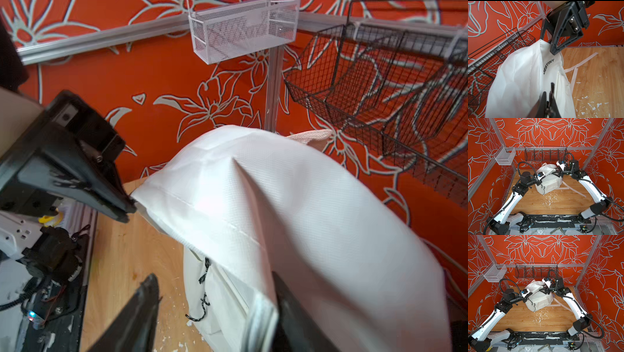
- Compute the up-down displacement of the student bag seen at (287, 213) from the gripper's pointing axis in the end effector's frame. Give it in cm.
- 1.7 cm up
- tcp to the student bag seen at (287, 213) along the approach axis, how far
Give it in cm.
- 2.6 cm
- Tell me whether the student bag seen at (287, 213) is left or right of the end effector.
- right
